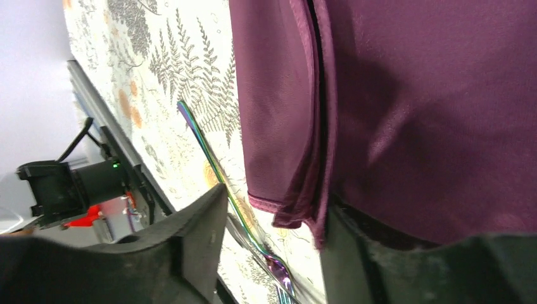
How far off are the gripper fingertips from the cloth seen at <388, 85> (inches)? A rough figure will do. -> 3 inches
